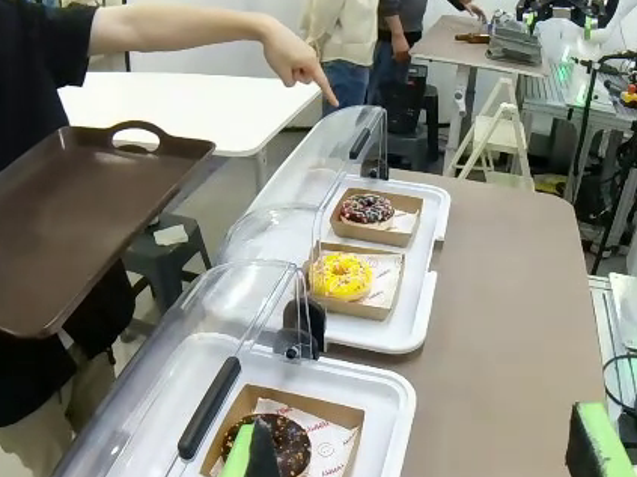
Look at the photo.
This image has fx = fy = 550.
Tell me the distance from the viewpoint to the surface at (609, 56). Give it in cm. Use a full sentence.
The camera sees the surface at (609, 56) at a depth of 223.1 centimetres.
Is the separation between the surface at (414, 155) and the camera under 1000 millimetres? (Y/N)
N
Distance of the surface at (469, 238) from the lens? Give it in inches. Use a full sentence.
Relative to the camera, the surface at (469, 238) sits at a depth of 36.1 inches.
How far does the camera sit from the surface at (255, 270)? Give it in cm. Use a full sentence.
In this image, the depth of the surface at (255, 270) is roughly 55.6 centimetres.
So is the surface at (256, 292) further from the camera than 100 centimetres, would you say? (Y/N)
N
